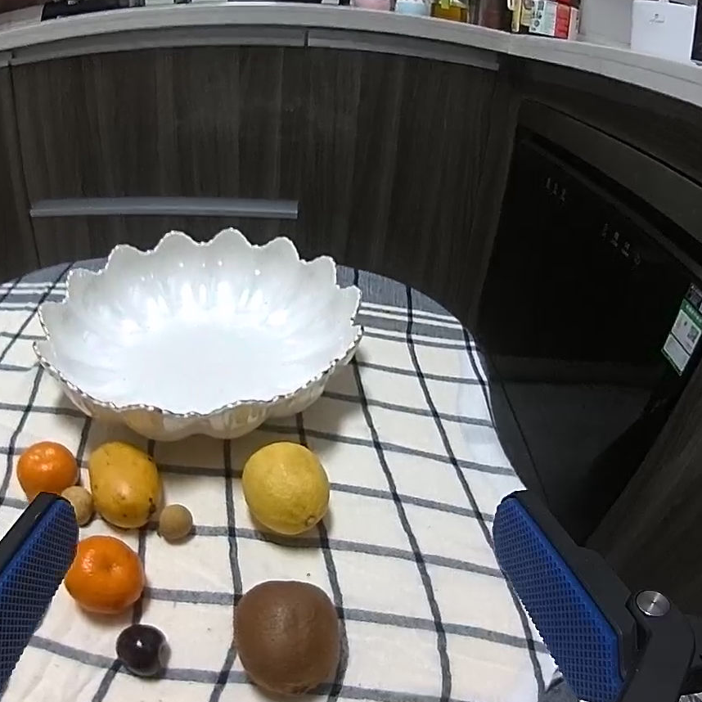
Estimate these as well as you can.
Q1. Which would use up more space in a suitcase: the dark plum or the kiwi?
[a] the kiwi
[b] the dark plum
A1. a

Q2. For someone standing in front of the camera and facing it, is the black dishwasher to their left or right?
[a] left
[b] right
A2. a

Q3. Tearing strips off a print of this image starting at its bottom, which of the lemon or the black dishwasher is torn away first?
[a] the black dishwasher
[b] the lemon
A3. b

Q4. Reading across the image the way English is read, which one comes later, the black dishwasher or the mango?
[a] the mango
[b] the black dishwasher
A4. b

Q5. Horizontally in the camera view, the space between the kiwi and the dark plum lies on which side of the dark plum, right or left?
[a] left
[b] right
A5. b

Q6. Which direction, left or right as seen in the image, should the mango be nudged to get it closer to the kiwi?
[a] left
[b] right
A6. b

